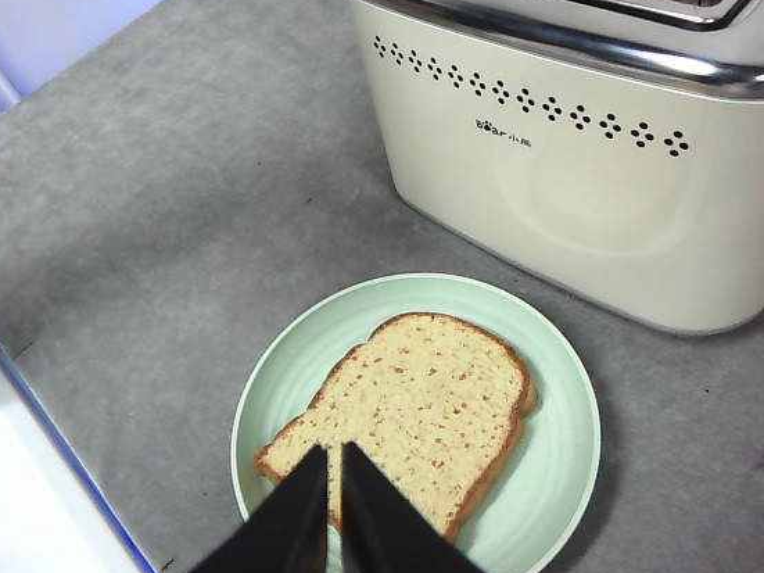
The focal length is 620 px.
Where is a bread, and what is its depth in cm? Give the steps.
Position in the image: (433, 396)
Edges: (331, 370), (490, 485)
Size in the image = sqrt((490 - 331)^2 + (485 - 370)^2) = 196 px
True size ≈ 11.3 cm
Depth = focal length * true size / size in the image = 620 * 11.3 / 196 = 35.7 cm
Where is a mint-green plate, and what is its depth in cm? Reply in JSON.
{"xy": [531, 511], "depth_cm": 31.8}
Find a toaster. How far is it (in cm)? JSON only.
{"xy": [574, 122], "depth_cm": 27.1}
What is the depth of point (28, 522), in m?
0.393
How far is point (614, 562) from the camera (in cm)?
29.8
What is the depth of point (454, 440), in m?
0.334
